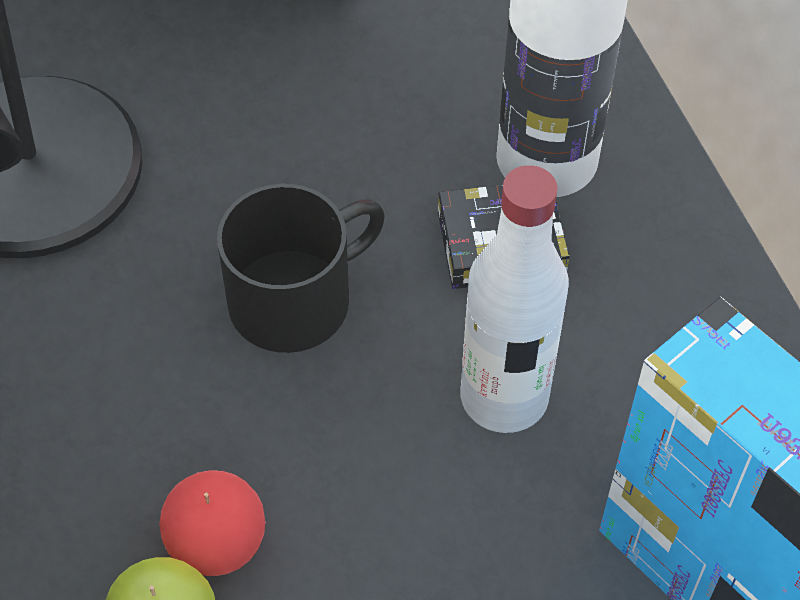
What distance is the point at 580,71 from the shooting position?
1033 mm

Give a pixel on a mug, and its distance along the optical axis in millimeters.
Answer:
[287,253], 1115 millimeters

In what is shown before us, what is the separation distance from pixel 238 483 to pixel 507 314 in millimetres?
197

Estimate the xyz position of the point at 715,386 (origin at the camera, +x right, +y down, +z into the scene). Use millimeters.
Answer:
(164, 45, 815)

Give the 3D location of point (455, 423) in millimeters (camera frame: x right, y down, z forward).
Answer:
(37, 82, 1046)

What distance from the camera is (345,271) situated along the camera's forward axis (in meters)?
1.051

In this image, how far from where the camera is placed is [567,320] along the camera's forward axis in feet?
3.577

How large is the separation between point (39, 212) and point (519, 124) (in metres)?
0.346

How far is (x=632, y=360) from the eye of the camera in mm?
1073

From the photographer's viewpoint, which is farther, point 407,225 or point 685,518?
point 407,225

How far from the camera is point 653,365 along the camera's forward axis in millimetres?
821

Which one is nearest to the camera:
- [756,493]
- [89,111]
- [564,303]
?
[756,493]

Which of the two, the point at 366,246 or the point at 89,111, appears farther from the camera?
the point at 89,111

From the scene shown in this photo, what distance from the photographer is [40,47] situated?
4.019ft

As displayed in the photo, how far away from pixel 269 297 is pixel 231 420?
3.59 inches

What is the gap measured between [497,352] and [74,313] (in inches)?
12.44

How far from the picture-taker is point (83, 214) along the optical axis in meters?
1.116

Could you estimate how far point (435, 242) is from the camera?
1.126 meters
